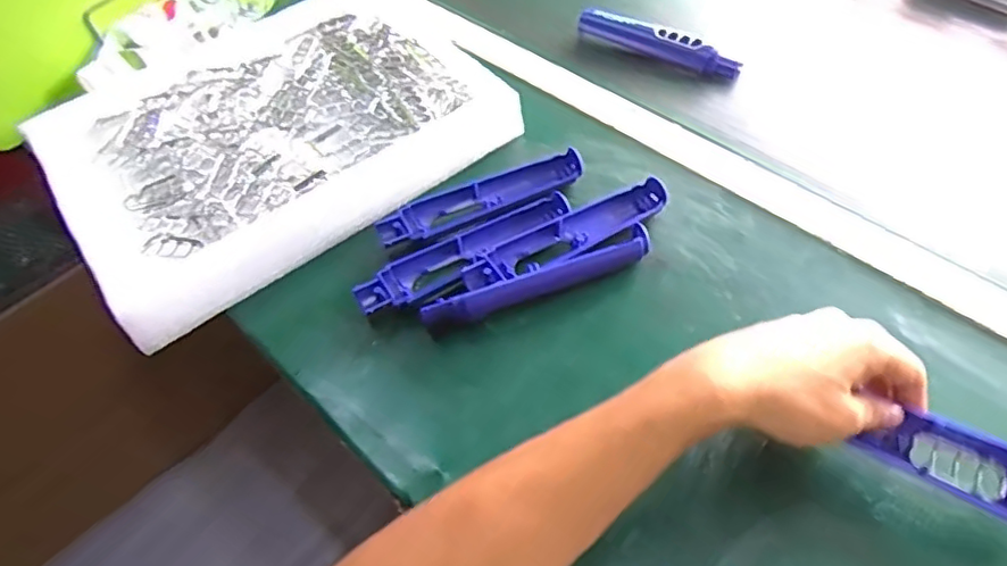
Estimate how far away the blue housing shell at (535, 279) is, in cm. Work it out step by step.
Opposite edges: (424, 325), (650, 238)
True size ~ 17.7 cm
Size in the image = sqrt((650 - 424)**2 + (325 - 238)**2) = 242 px
Focal length ~ 660 px
Distance = focal length * true size / size in the image = 660 * 17.7 / 242 = 48.3 cm
